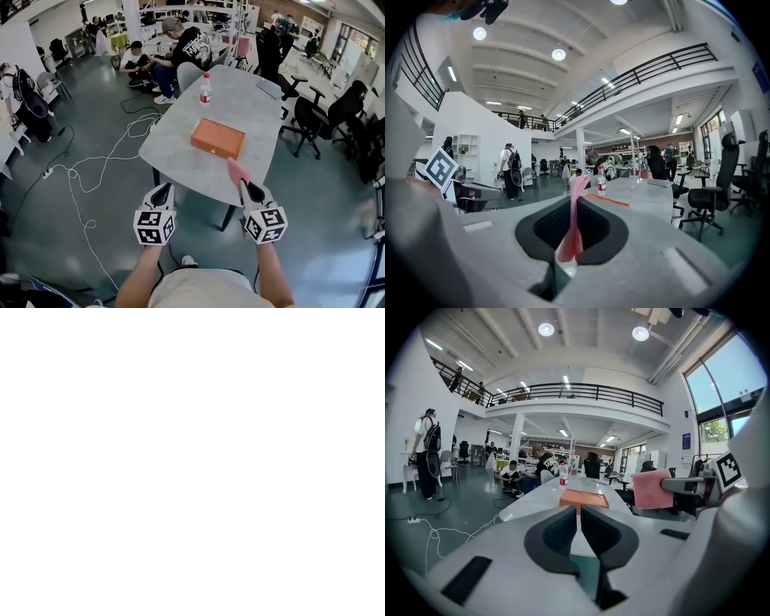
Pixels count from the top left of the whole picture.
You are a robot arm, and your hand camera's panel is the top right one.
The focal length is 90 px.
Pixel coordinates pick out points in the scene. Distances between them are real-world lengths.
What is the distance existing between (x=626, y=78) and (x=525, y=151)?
4.452 metres

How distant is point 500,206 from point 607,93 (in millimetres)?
4716

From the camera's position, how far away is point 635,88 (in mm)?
1902

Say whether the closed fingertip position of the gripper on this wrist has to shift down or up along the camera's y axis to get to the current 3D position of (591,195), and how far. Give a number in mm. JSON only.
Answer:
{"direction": "down", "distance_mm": 211}

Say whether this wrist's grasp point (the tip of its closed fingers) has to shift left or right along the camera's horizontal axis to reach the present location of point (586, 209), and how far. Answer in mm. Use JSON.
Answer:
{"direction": "right", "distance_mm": 18}

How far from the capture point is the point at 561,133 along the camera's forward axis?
16.451 feet

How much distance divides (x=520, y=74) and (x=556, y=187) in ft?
19.331

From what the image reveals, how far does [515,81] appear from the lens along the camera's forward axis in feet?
12.584

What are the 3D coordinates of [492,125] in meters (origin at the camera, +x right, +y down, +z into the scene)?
(-2.903, -0.901, 2.453)

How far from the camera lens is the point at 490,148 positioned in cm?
240.3

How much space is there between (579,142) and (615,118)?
67.92 inches

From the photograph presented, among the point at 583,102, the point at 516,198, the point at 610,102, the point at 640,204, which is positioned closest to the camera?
the point at 640,204

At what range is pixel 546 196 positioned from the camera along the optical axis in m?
2.514

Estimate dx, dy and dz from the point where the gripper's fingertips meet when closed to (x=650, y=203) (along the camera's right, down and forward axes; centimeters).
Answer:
(45.6, 25.8, 30.1)

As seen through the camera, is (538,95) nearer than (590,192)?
No

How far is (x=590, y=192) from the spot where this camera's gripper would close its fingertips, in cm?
70.8

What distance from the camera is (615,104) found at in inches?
98.08

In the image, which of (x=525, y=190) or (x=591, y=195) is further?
(x=525, y=190)

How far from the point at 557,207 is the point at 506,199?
2978 mm

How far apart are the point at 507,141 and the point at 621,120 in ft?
14.494

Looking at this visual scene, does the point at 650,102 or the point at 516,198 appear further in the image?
the point at 516,198

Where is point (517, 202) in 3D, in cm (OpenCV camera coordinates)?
(-149.0, 132.2, 195.8)

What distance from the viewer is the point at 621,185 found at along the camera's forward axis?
0.859 meters

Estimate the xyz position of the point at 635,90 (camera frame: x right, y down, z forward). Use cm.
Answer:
(162.2, -165.5, 191.1)

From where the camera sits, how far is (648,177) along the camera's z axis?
95.16 inches

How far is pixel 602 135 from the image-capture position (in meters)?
5.320

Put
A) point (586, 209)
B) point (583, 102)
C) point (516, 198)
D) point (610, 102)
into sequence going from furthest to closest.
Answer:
point (583, 102) > point (610, 102) > point (516, 198) > point (586, 209)
